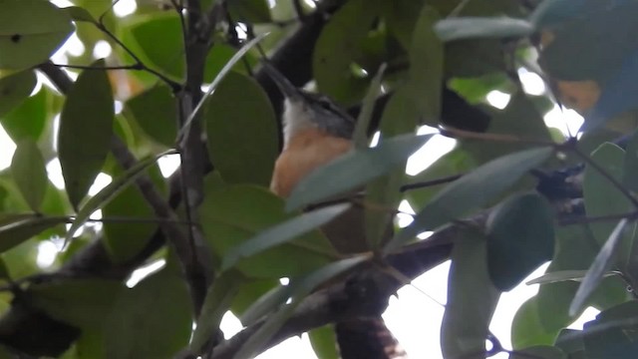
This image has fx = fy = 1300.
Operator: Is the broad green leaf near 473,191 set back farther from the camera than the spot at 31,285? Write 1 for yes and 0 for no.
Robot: 0
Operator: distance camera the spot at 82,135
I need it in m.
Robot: Approx. 0.702 metres
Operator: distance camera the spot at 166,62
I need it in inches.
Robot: Approx. 30.9 inches
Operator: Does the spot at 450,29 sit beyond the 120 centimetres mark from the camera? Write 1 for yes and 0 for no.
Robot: 0
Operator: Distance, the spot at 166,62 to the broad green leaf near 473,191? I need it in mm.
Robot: Approx. 297 millimetres
